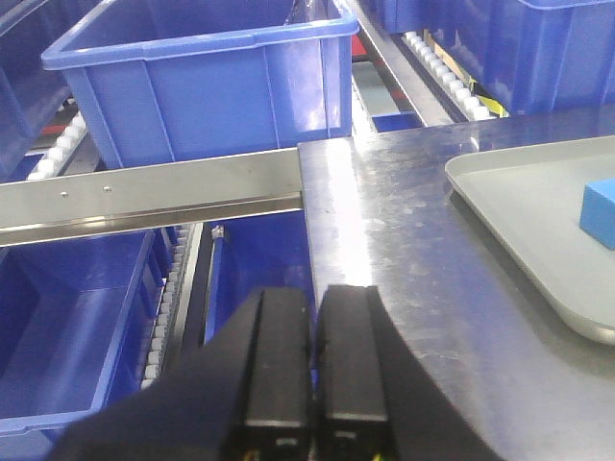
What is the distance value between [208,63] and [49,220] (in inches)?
11.00

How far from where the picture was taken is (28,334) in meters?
1.179

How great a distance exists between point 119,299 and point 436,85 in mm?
971

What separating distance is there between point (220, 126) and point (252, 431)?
51.4cm

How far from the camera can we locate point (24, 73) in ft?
2.450

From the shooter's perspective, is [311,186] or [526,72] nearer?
[311,186]

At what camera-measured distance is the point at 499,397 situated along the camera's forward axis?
0.811 feet

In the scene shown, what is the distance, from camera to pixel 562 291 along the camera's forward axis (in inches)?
11.73

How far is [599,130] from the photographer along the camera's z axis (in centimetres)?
50.7

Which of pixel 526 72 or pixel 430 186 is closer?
pixel 430 186

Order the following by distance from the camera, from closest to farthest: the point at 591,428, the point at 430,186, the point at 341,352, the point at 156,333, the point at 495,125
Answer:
the point at 341,352 → the point at 591,428 → the point at 430,186 → the point at 495,125 → the point at 156,333

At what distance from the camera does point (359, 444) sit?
76 mm

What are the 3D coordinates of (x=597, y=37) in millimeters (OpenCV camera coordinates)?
(336, -193, 541)

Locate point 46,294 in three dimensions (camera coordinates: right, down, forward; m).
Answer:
(-0.650, 0.220, 1.246)

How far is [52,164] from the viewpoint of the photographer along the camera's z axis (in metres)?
0.659

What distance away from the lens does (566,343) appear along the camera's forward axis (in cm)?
27.3

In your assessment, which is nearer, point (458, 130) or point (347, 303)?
point (347, 303)

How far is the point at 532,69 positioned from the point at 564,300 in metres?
0.351

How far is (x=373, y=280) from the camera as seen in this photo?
1.098 ft

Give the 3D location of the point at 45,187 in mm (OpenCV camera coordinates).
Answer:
(-301, -26, 574)

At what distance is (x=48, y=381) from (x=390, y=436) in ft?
3.921

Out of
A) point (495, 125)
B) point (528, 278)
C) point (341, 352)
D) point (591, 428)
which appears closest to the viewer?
point (341, 352)

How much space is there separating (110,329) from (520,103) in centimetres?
104.9
